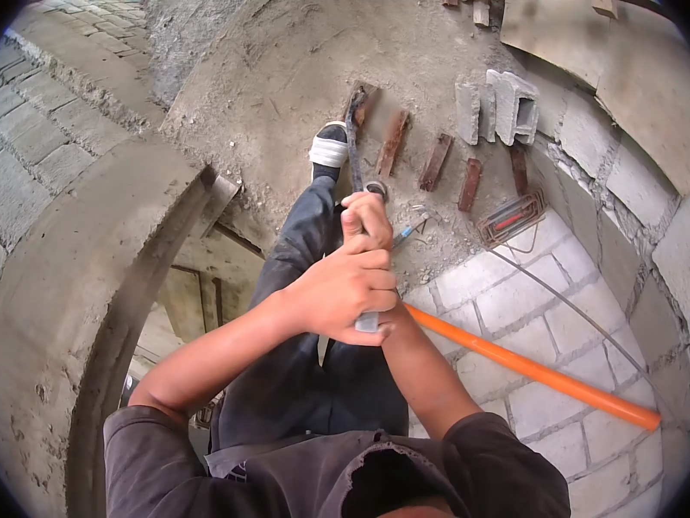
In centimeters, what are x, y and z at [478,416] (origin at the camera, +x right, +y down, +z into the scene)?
(18.2, 21.3, 28.0)

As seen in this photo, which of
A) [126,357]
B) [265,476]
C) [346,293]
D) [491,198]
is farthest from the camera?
[491,198]

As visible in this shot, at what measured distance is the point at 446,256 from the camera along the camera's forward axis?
119.0cm

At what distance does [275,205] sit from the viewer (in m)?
0.97

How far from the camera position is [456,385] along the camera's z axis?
34.0 cm

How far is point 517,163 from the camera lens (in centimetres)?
78.0

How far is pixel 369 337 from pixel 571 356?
882 millimetres

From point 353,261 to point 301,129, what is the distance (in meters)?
0.67

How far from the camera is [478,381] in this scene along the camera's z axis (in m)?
0.86

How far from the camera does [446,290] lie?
1.20 m

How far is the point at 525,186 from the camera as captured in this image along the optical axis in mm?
863

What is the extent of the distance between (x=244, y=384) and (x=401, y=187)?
0.81 meters

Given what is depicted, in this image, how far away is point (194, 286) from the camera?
1.24m

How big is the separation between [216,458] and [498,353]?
3.194ft

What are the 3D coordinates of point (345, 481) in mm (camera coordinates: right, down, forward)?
(1, 147, 129)

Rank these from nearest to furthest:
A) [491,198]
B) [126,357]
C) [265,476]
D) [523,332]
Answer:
[265,476]
[126,357]
[523,332]
[491,198]

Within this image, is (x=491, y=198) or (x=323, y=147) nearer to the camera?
(x=323, y=147)

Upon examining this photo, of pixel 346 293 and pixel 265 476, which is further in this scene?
pixel 346 293

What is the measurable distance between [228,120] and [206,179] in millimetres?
237

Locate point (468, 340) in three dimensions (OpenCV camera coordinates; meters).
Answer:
(0.499, 0.327, 0.954)

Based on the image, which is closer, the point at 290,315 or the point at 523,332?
the point at 290,315

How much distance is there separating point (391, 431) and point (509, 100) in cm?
85.9

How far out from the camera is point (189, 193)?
0.72 metres
